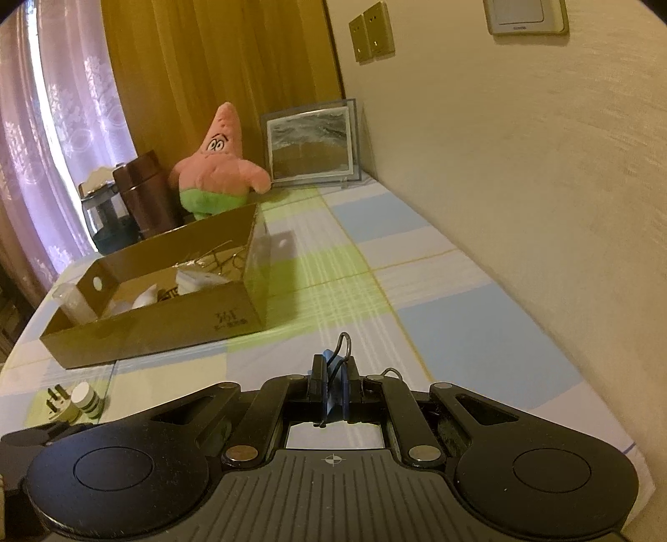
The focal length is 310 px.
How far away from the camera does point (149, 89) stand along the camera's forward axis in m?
0.495

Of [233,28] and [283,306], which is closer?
[283,306]

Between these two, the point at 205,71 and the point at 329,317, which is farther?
the point at 205,71

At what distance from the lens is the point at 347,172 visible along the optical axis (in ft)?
1.923

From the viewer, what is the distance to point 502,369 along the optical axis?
220mm

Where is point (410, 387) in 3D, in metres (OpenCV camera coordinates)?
(0.060, 0.077, 0.231)

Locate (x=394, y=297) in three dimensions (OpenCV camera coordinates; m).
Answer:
(0.063, 0.009, 0.318)

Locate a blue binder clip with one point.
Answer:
[333, 385]

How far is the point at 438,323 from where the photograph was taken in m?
0.277

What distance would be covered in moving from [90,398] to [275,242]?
0.339 meters

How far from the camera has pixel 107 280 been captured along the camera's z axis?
46.1cm

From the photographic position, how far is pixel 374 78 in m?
0.434

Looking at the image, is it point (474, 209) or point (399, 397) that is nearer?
point (399, 397)

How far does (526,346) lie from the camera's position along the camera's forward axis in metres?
0.230

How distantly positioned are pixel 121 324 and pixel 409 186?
0.442 meters

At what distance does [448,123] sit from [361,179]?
29.7 centimetres

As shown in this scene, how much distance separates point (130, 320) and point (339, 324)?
8.79 inches

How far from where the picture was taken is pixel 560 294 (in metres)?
0.209
